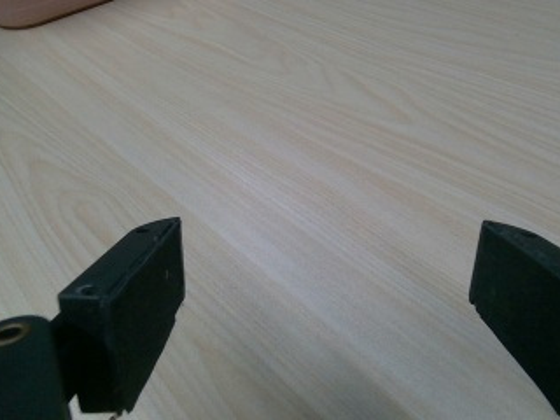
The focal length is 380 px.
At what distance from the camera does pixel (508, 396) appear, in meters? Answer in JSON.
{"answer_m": 0.126}
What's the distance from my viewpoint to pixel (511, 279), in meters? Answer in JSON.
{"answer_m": 0.082}
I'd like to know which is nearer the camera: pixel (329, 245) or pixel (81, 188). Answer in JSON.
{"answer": "pixel (329, 245)"}
